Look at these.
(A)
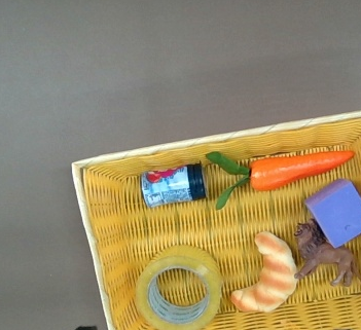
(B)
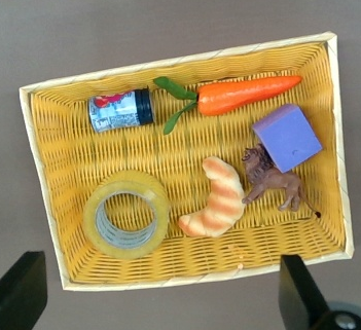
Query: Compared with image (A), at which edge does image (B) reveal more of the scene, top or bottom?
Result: bottom
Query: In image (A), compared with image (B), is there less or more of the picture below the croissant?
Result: less
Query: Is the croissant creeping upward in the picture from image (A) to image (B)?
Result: yes
